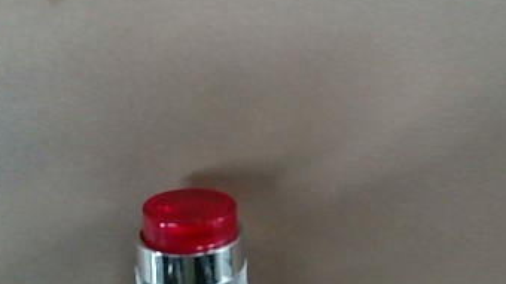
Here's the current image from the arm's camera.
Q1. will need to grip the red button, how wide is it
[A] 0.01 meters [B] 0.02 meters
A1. [B] 0.02 meters

